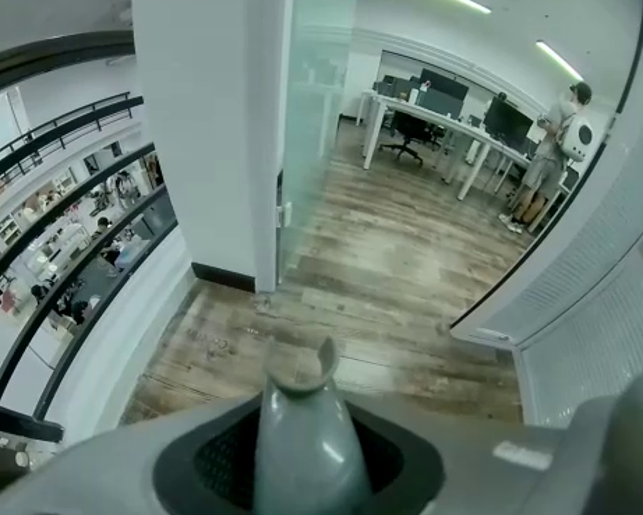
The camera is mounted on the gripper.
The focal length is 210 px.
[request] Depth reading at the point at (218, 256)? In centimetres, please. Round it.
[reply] Around 83 centimetres.
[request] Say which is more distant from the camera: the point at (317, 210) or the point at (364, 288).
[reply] The point at (317, 210) sits farther back.
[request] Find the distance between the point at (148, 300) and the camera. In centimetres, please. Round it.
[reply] Approximately 69 centimetres.
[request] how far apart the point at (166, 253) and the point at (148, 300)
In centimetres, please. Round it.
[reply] Just about 30 centimetres.
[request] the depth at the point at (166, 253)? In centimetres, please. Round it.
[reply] Approximately 90 centimetres.
